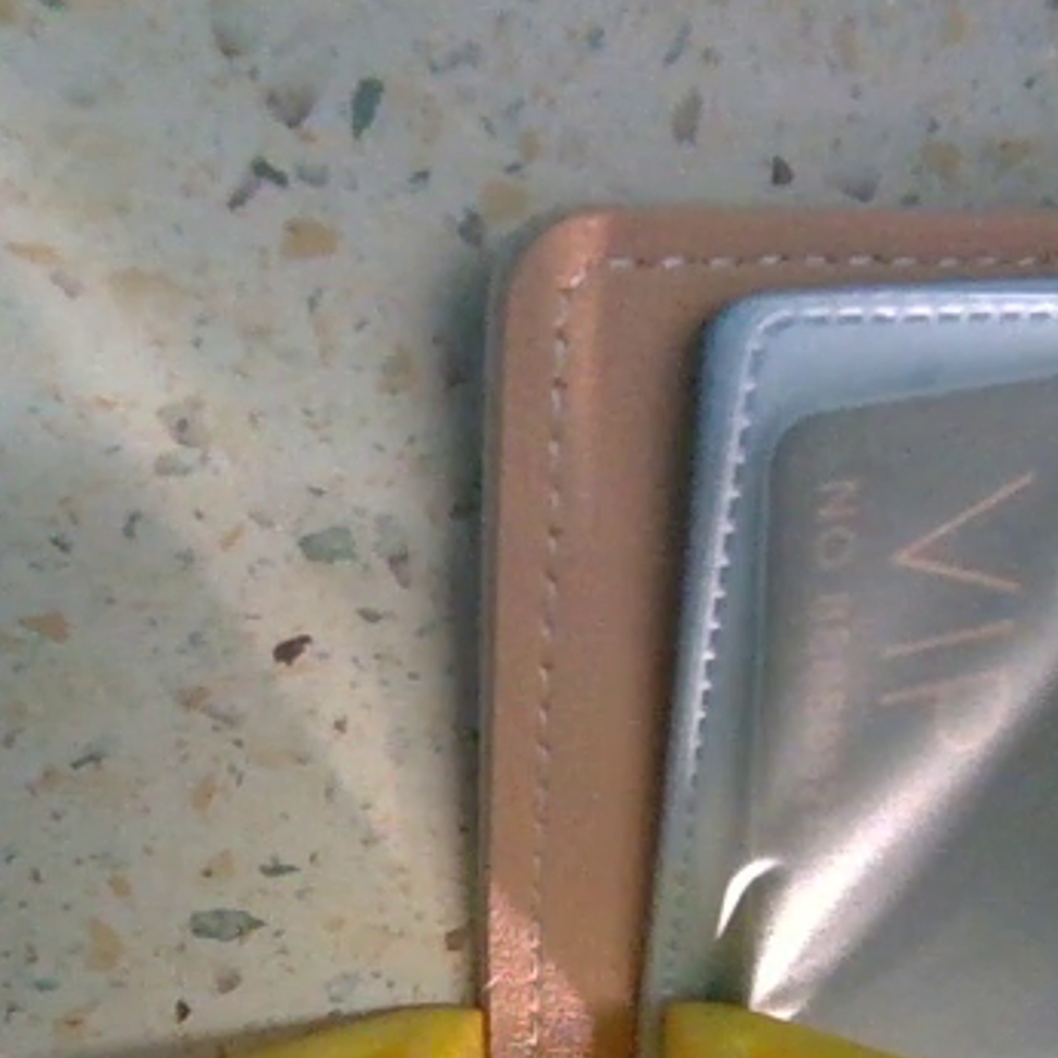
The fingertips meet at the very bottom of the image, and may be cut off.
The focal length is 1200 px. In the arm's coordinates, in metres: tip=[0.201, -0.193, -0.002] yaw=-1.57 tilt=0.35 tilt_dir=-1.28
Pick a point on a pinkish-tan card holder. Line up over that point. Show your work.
Pinkish-tan card holder: pixel (571, 651)
Where the gripper would land: (571, 1056)
Offset right in the picture ≈ -0.001 m
Offset up in the picture ≈ 0.036 m
Picture right, in the arm's axes = (cos(yaw), sin(yaw)) = (cos(-1.57), sin(-1.57)) = (0.001, -1.000)
Picture up, in the arm's axes = (-sin(yaw), cos(yaw)) = (1.000, 0.001)
Move = offset right · picture right + offset up · picture up = -0.001 · (0.001, -1.000) + 0.036 · (1.000, 0.001) = (0.036, 0.001) m
Target = tip + move = (0.201, -0.193) + (0.036, 0.001) = (0.237, -0.192) m
Length of the move = √(0.036² + 0.001²) = 0.036 m
Lined up before the move (within 0.02 m)? 0.036 ≥ 0.02, so no
